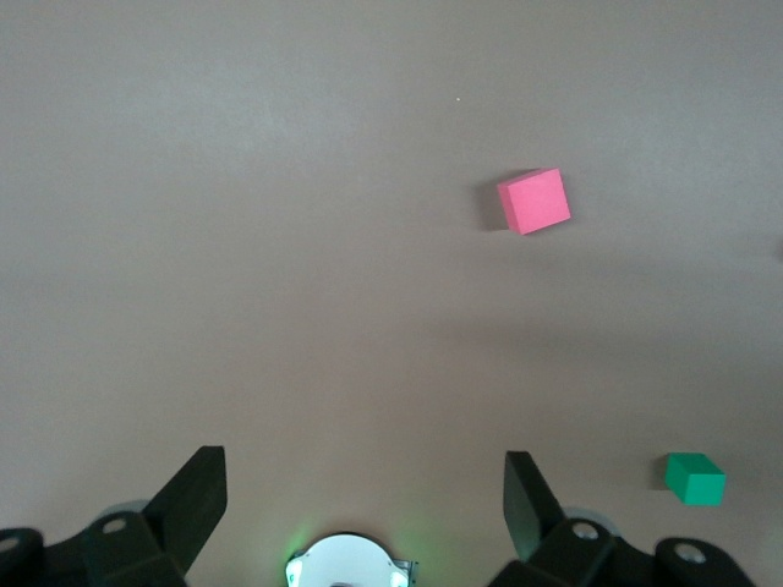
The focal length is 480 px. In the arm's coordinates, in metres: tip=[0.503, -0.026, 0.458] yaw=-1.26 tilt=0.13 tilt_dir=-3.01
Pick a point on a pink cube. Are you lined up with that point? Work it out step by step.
Pink cube: at (534, 201)
Spot straight below the gripper: (395, 271)
Gap right in the image ≈ 0.159 m
Gap up in the image ≈ 0.087 m
Image right, in the arm's axes = (cos(yaw), sin(yaw)) = (cos(-1.26), sin(-1.26)) = (0.306, -0.952)
Image up, in the arm's axes = (-sin(yaw), cos(yaw)) = (0.952, 0.306)
Move = gap right * image right + gap up * image up = 0.159 * (0.306, -0.952) + 0.087 * (0.952, 0.306) = (0.131, -0.125) m
Target = tip + move = (0.503, -0.026) + (0.131, -0.125) = (0.634, -0.151) m
Length of the move = sqrt(0.131^2 + (-0.125)^2) = 0.181 m
Lined up (within 0.02 m)? 0.181 >= 0.02, so no
